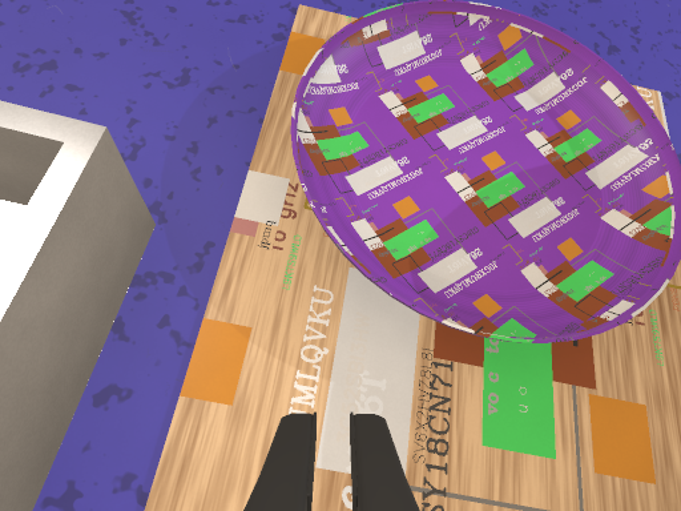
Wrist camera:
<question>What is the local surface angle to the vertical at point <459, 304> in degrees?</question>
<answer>63</answer>
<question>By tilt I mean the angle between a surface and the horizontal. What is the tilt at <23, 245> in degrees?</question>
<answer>0</answer>
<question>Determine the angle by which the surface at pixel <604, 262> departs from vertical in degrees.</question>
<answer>66</answer>
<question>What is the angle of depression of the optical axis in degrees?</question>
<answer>65</answer>
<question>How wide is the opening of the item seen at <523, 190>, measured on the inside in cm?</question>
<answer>16.5</answer>
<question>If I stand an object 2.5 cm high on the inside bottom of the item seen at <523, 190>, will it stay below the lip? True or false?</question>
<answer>false</answer>
